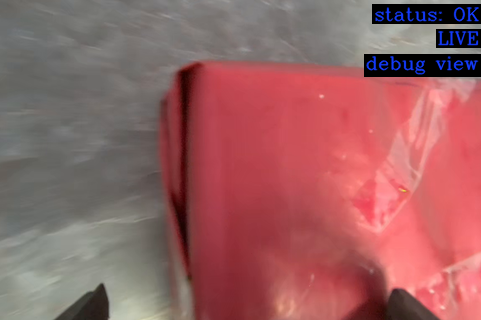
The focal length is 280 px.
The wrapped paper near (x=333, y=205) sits 1.8 inches from the gripper's fingertips.
